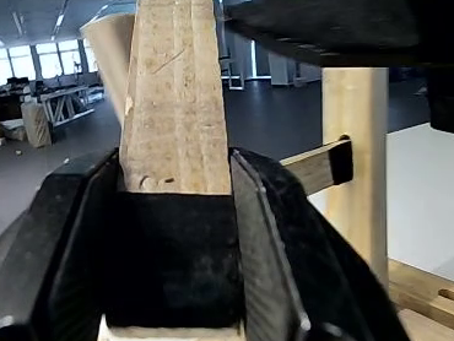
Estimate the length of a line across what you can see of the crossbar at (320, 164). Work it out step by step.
Physical size ≈ 2.5 cm
Endpoints: (315, 150), (330, 187)
Size in the image = √((330 - 315)² + (187 - 150)²) = 40 px
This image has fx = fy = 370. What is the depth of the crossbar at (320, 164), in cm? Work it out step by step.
Distance = focal length × physical size / size in the image = 370 × 2.5 / 40 = 23.1 cm
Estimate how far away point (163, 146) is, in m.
0.093
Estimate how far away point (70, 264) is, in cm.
5.9
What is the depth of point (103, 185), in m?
0.082
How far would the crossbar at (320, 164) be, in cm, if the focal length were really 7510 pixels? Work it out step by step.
Distance = focal length × physical size / size in the image = 7510 × 2.5 / 40 = 469.4 cm
